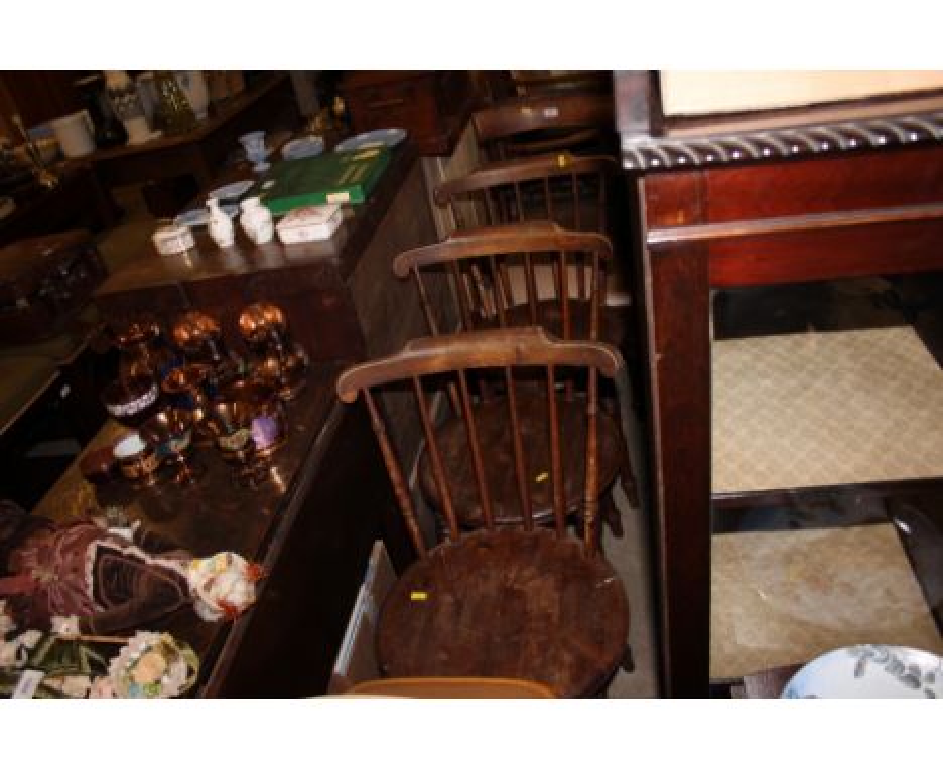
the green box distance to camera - 2.48 meters.
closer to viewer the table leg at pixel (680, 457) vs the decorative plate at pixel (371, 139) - The table leg.
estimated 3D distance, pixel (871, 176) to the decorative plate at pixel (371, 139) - 1.74 meters.
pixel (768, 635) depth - 1.82 meters.
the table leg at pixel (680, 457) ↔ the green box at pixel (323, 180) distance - 1.30 meters.
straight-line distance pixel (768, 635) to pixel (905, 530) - 0.30 meters.
